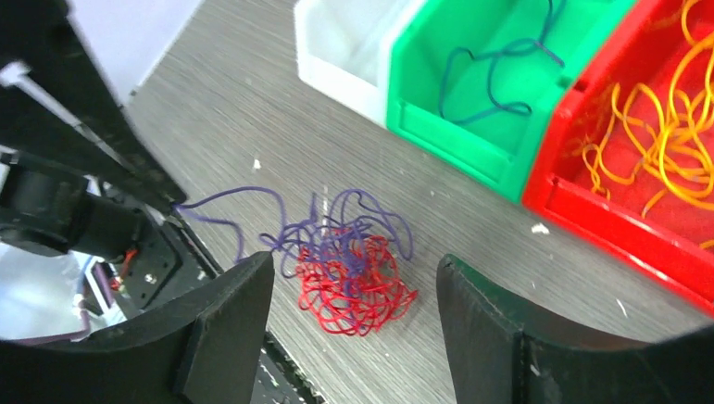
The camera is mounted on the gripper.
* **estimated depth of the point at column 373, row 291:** 28 cm.
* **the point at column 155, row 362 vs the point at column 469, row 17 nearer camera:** The point at column 155, row 362.
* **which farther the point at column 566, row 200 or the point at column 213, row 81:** The point at column 213, row 81.
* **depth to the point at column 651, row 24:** 21 cm.
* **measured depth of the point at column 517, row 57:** 31 cm.
